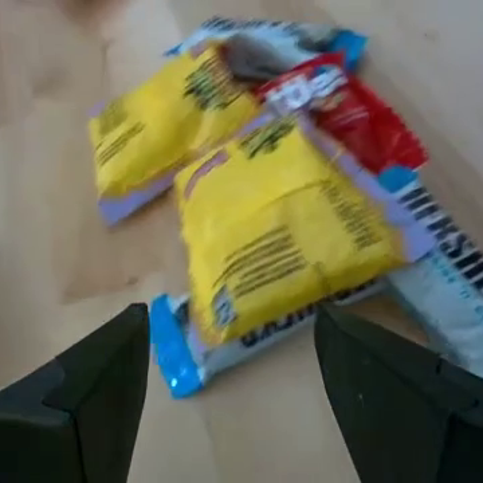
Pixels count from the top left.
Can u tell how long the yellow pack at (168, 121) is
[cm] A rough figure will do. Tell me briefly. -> Somewhere around 7 centimetres.
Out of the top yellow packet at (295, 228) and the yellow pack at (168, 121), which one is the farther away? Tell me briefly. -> Probably the yellow pack.
